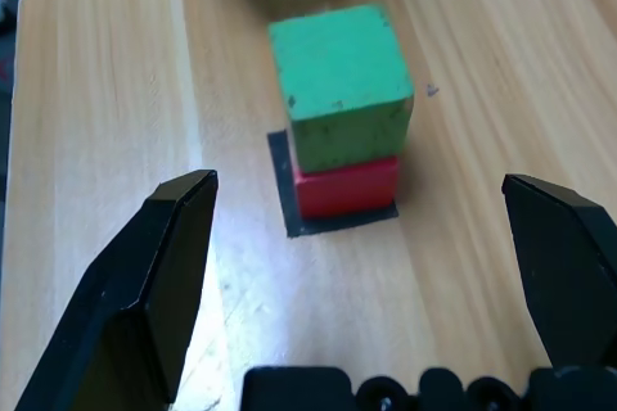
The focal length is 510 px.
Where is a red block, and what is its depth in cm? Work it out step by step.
Pixel: (357, 188)
Edge pixels: (296, 188), (395, 187)
Size in the image = sqrt((395 - 296)^2 + (188 - 187)^2) = 99 px
True size: about 4.2 cm
Depth = focal length * true size / size in the image = 510 * 4.2 / 99 = 21.6 cm
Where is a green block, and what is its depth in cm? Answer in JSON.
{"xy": [346, 85], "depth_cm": 17.1}
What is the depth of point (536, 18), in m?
0.267
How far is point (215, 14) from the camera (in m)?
0.280
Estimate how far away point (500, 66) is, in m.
0.254
